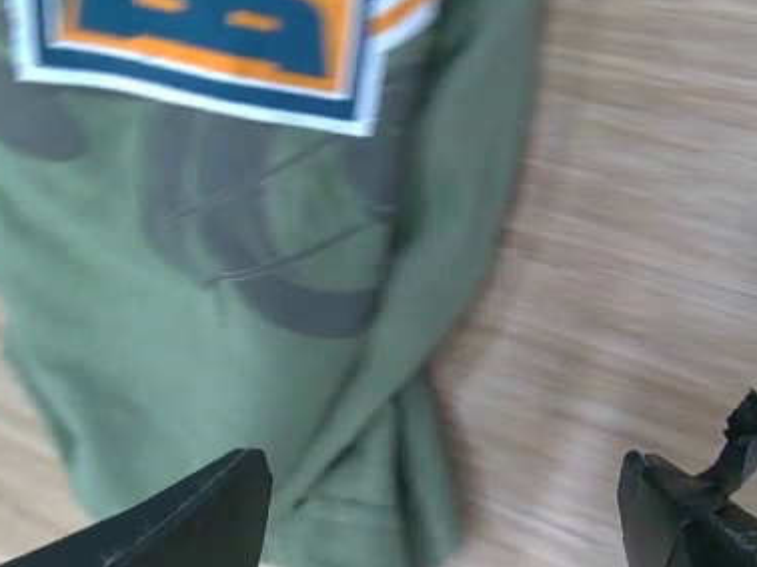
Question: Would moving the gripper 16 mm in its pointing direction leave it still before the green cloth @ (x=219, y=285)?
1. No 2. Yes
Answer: 2

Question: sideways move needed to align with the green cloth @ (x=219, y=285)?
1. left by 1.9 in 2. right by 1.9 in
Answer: 1

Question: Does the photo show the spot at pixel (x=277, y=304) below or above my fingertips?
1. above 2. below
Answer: 1

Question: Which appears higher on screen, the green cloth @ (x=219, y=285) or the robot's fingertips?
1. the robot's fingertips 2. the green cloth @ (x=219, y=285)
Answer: 2

